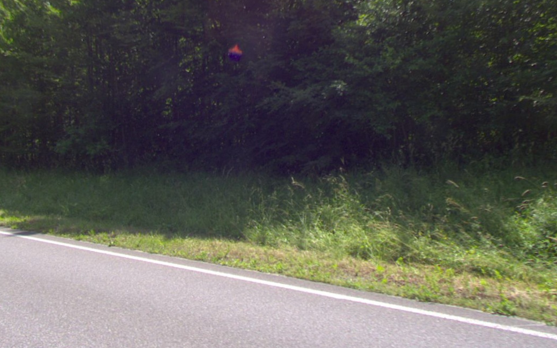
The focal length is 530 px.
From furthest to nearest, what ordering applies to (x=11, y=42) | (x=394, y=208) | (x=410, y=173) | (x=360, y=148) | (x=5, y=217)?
(x=11, y=42) > (x=360, y=148) > (x=5, y=217) > (x=410, y=173) > (x=394, y=208)

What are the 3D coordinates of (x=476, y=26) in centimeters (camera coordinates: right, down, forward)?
(448, -330, 1273)

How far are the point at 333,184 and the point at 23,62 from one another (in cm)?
1534

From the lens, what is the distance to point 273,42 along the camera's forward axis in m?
14.2

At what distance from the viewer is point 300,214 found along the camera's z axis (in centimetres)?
1060

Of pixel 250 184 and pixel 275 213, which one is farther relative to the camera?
pixel 250 184

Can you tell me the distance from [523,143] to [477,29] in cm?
255

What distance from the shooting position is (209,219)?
10.9 meters

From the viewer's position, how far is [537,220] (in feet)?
28.6

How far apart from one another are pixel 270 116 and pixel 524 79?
21.1 ft

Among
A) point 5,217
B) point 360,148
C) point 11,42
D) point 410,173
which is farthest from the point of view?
point 11,42

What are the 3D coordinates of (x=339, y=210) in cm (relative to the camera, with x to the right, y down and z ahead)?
(108, 64, 1010)

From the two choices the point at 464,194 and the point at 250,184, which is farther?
the point at 250,184

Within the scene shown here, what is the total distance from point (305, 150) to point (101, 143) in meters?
10.9

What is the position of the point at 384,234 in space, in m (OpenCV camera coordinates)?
(1.70, 0.96, 9.12)

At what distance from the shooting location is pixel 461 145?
12.6 metres

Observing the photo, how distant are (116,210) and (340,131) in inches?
243

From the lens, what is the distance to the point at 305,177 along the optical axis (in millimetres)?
13117

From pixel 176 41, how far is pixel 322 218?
41.1 ft

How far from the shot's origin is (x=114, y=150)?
19.0m

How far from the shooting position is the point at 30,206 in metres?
14.6

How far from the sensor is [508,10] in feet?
37.5

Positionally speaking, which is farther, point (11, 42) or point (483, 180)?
point (11, 42)
